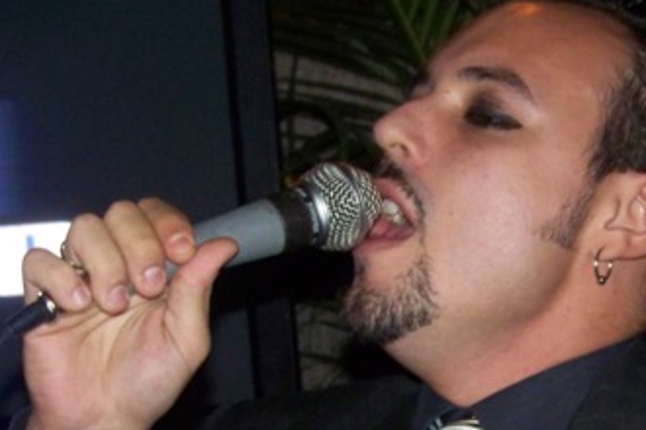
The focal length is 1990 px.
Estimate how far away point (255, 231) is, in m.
1.054
